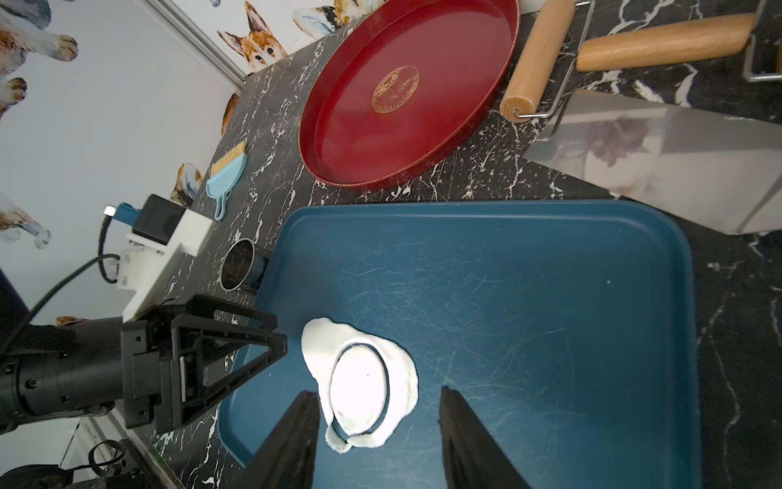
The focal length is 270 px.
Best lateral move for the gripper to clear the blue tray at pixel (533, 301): left.
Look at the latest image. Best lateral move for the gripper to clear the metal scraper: left.
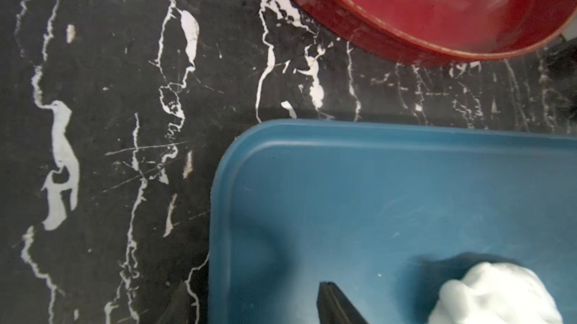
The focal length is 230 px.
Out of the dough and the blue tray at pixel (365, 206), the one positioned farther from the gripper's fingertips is the dough.
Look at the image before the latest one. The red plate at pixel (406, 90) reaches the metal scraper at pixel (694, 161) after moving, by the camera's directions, 0.171 meters to the right, 0.138 meters down and 0.176 meters back.
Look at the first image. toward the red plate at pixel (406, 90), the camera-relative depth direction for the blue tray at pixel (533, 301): farther
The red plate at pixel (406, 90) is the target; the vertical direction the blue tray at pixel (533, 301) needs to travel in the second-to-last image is up.
